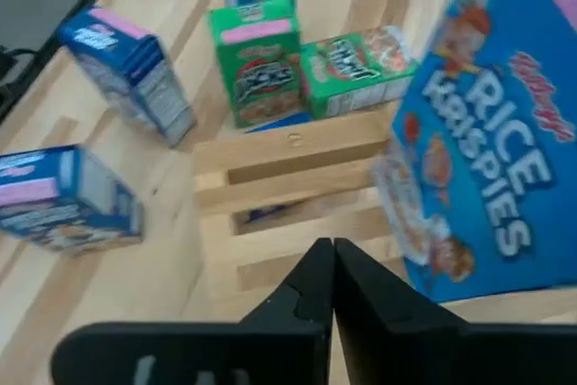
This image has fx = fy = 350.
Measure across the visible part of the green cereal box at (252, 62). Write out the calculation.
Physical span ≈ 7.0 cm
Edges: (222, 70), (299, 50)
Span in pixels = sqrt((299 - 222)^2 + (70 - 50)^2) = 80 px
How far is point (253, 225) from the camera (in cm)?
17.3
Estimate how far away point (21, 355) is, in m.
0.293
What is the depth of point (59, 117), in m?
0.382
